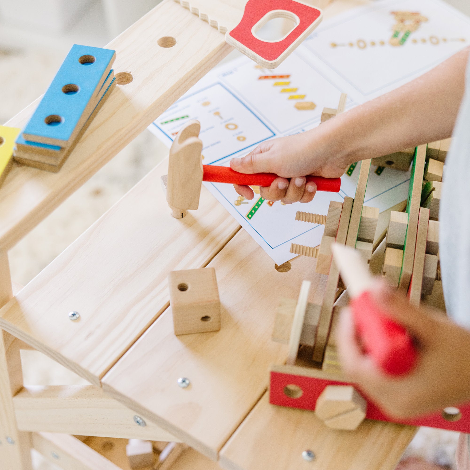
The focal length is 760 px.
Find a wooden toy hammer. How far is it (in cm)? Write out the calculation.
Position in the image: (198, 173)
Edges: (168, 168), (340, 184)
Size in the image = sqrt((340 - 168)**2 + (184 - 168)**2) = 173 px
Real size ~ 16.5 cm
Distance = focal length * real size / size in the image = 760 * 16.5 / 173 = 72.5 cm
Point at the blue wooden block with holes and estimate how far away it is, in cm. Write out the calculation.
Position in the image: (70, 96)
Edges: (40, 142), (101, 48)
Size in the image = sqrt((101 - 40)**2 + (142 - 48)**2) = 112 px
Real size ~ 10.1 cm
Distance = focal length * real size / size in the image = 760 * 10.1 / 112 = 68.5 cm
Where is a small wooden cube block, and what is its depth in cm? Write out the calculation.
Position in the image: (194, 300)
Edges: (191, 269), (197, 332)
Size in the image = sqrt((197 - 191)**2 + (332 - 269)**2) = 63 px
Real size ~ 5.7 cm
Distance = focal length * real size / size in the image = 760 * 5.7 / 63 = 68.8 cm
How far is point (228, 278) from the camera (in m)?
0.750
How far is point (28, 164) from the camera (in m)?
0.670
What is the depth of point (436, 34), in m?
1.006
